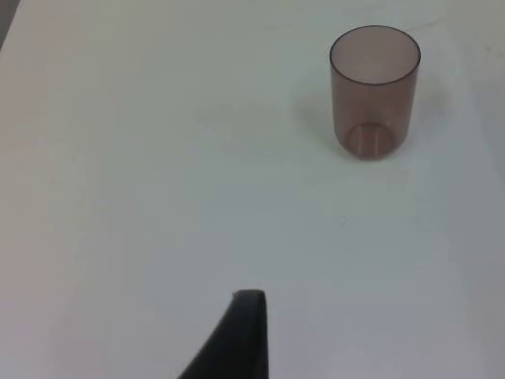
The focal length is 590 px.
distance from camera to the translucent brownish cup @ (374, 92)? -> Looks like 43.5 centimeters.
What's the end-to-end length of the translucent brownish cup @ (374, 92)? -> Somewhere around 11.0 centimeters.
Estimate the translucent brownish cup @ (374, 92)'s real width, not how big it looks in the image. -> That'd be about 6.4 centimeters.
